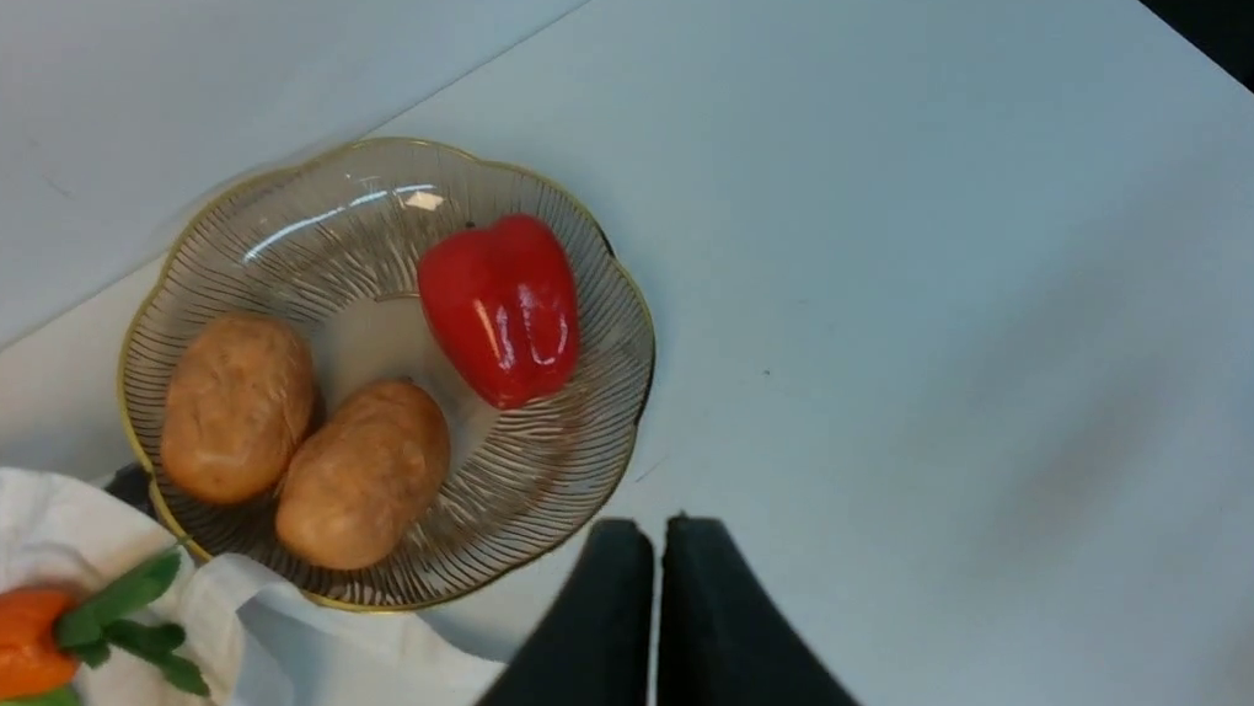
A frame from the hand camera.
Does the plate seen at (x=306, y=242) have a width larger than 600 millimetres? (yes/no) no
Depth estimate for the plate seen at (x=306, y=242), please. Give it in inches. around 22.2 inches
